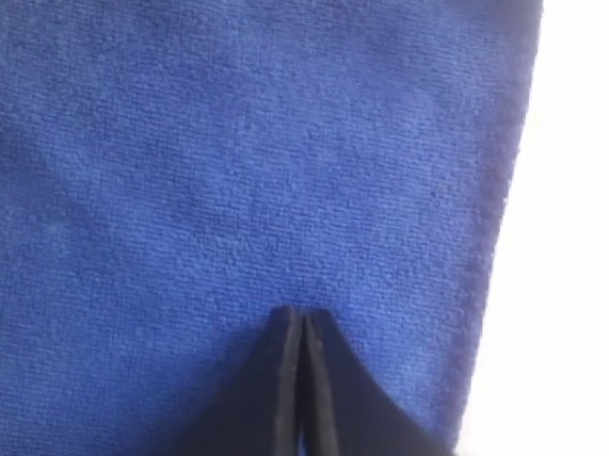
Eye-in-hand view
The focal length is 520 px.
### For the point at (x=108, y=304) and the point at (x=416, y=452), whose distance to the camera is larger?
The point at (x=108, y=304)

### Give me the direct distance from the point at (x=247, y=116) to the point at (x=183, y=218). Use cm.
Around 2.6 centimeters

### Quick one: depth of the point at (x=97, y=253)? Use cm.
Around 11.0 centimeters

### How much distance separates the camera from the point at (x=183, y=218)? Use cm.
Around 11.1 centimeters

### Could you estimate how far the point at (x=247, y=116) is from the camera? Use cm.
Around 11.1 centimeters

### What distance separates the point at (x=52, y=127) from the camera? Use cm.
Around 10.7 centimeters

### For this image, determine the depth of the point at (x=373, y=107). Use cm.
Around 11.4 centimeters

